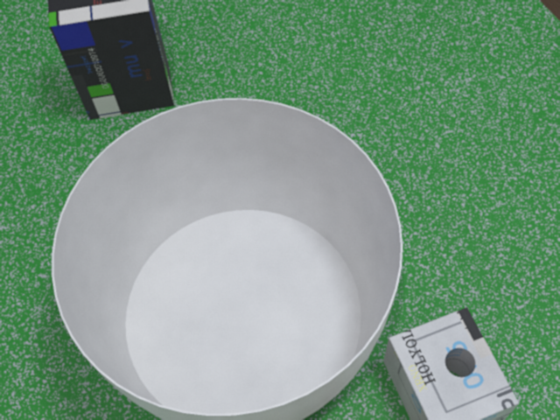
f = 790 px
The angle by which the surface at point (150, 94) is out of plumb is 0 degrees.
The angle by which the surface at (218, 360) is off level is 0 degrees.
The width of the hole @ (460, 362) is 2.0 centimeters.
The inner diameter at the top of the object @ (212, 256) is 21.7 centimeters.
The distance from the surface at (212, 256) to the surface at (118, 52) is 17.9 centimeters.
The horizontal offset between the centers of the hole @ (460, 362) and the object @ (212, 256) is 16.2 centimeters.
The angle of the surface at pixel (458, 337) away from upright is 90 degrees.
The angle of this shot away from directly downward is 28 degrees.
